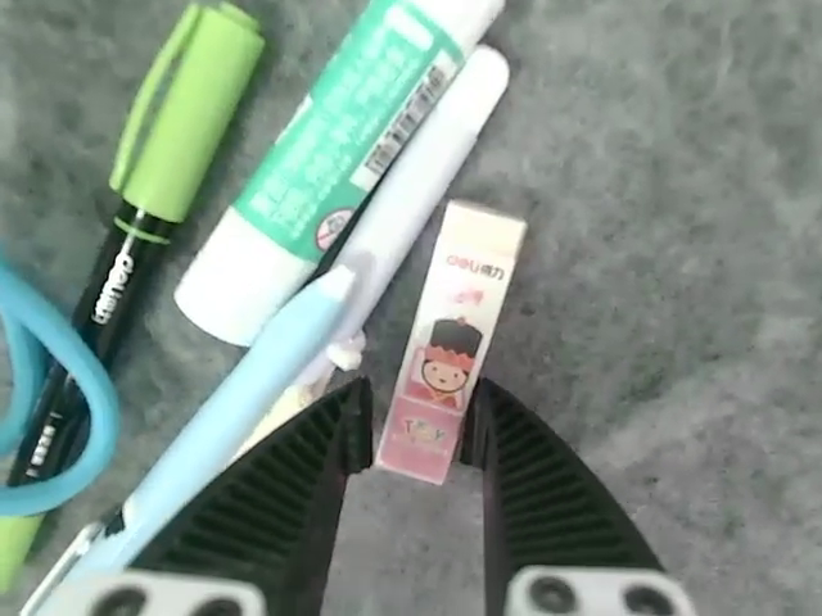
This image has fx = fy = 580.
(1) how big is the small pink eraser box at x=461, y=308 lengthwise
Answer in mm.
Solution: ~63 millimeters
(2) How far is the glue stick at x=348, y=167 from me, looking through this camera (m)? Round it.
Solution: ~0.11 meters
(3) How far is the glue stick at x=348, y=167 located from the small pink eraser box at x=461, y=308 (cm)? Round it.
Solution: ~4 centimeters
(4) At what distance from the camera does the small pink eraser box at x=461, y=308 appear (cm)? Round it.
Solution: ~12 centimeters
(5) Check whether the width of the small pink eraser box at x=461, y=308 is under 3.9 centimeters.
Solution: Yes
